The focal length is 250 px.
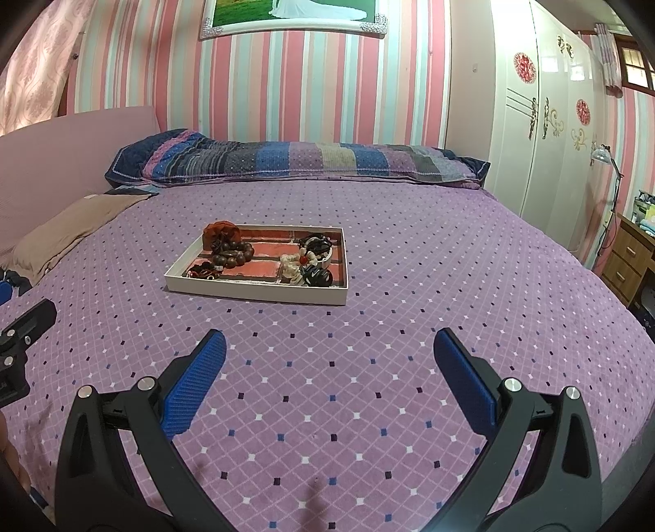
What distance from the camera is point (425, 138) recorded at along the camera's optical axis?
171.0 cm

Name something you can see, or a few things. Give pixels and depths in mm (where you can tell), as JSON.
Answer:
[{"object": "shallow white tray", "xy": [254, 289], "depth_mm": 403}, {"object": "white wardrobe", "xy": [540, 122]}, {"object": "brown bead bracelet", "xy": [233, 254]}]

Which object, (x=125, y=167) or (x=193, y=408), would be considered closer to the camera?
(x=193, y=408)

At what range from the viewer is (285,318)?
38.1 centimetres

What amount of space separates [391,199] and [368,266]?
1.811ft

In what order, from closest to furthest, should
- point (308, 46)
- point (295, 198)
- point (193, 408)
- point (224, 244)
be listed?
1. point (193, 408)
2. point (224, 244)
3. point (295, 198)
4. point (308, 46)

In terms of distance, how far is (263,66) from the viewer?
138.8cm

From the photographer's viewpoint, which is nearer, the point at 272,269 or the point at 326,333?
the point at 326,333

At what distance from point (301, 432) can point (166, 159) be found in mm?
1500

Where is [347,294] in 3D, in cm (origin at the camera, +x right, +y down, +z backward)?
(3.7, 6.1, -44.2)

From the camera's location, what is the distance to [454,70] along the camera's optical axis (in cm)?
134.2

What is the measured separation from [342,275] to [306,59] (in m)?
1.719

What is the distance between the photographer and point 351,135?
169.9 centimetres

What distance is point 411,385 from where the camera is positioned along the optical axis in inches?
10.93

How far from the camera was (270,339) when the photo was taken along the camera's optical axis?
0.340 meters

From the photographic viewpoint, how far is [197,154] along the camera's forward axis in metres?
1.226

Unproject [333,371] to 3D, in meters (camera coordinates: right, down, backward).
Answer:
(0.008, 0.140, -0.297)

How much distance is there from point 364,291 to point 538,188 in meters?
1.740
